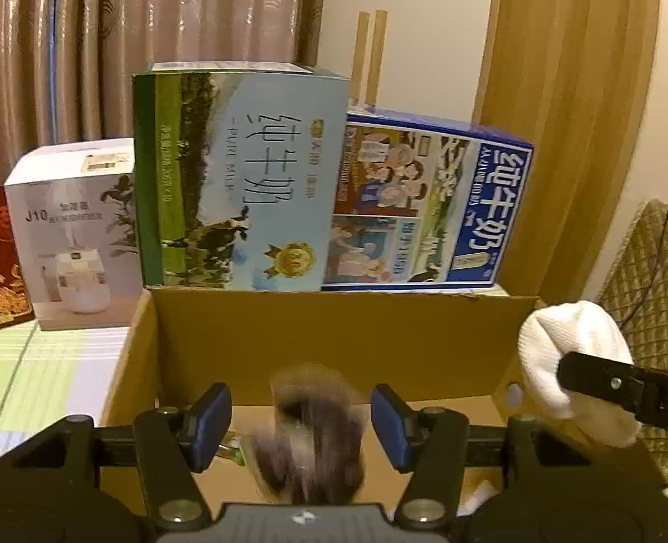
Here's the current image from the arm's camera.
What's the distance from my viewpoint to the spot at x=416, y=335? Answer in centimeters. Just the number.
34.3
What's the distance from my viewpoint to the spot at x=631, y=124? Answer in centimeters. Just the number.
70.9
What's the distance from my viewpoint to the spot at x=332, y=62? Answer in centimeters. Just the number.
107.2
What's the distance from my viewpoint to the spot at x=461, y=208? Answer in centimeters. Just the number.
52.9
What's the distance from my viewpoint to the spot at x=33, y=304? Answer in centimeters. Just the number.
36.6
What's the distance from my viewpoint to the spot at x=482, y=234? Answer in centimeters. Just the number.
56.0
